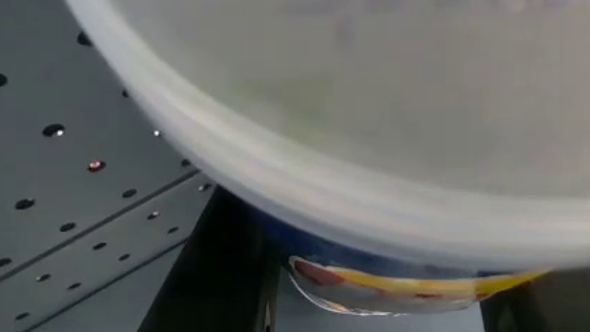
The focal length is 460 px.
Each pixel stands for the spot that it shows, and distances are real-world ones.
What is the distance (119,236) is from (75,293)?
0.142 ft

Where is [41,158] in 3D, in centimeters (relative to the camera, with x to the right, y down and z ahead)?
(-7.5, -0.2, 14.4)

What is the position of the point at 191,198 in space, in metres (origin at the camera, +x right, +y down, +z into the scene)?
(-0.045, 0.014, 0.207)

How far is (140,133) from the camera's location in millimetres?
157

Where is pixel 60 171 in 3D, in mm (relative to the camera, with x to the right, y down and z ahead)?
(-74, 2, 153)

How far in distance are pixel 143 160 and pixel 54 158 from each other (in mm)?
30

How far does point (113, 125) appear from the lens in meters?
0.15

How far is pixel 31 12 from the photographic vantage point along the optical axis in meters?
0.11

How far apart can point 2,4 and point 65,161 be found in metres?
0.06

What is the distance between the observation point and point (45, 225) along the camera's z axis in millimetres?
172

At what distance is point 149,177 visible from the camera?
0.589 ft

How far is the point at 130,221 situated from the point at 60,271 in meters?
0.04

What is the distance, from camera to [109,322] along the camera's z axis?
22.3cm

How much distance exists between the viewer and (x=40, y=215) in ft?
0.54

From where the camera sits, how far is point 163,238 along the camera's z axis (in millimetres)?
222

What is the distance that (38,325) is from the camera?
227 mm

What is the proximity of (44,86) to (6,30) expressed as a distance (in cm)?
2.0
